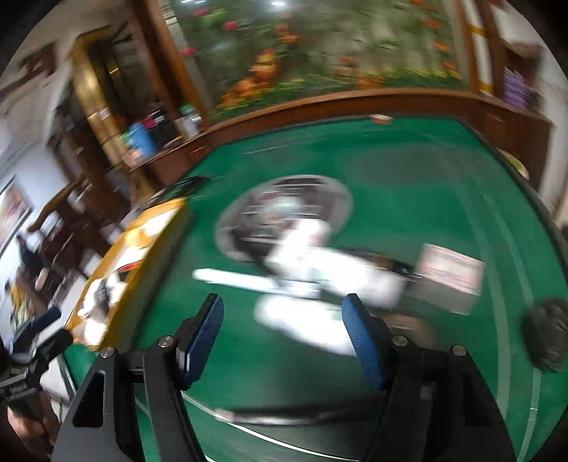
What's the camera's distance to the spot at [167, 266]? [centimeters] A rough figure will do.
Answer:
30 centimeters
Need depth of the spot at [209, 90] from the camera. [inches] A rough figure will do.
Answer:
48 inches
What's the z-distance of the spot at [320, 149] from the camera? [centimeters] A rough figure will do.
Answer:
43 centimeters
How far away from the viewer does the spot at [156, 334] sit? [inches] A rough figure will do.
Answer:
8 inches
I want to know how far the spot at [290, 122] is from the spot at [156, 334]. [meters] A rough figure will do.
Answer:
1.27 meters
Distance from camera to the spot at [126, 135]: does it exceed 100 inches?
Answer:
no
